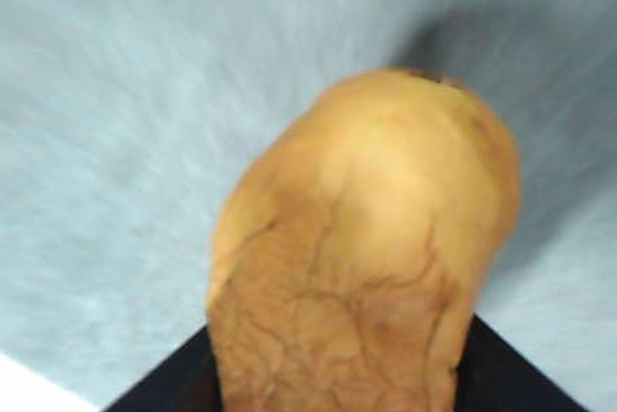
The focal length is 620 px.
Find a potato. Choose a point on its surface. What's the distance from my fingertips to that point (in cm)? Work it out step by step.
Where the fingertips would meet: at (339, 333), depth ≈ 12.3 cm
Potato: at (359, 297), depth ≈ 9.8 cm
Ahead = object depth − fingertip depth = 9.8 − 12.3 = -2.5 cm
Right of the fingertips ≈ 0.3 cm
Down from the fingertips ≈ -1.2 cm
Straight-line distance = √(ahead² + right² + down²) = √((-2.5)² + 0.3² + (-1.2)²) = 2.8 cm
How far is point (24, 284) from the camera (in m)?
0.211
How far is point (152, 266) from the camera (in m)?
0.198
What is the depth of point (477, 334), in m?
0.110
